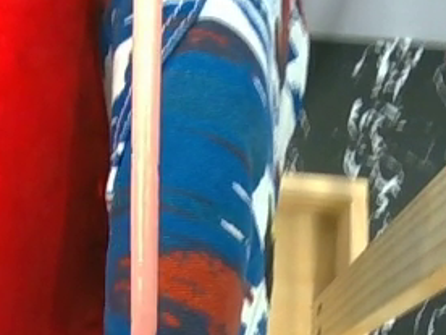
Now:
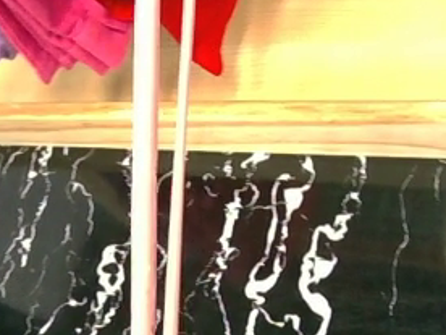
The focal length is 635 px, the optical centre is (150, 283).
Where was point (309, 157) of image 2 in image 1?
out of view
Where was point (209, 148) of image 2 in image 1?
out of view
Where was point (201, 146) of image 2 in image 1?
out of view
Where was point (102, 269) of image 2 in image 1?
out of view
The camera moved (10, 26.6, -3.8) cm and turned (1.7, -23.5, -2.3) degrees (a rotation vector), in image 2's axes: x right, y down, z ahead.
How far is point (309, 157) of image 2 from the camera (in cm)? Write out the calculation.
In image 1: out of view, so can't triangulate
Estimated depth ≈ 49.5 cm
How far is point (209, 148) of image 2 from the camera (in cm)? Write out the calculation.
In image 1: out of view, so can't triangulate
Estimated depth ≈ 53.0 cm
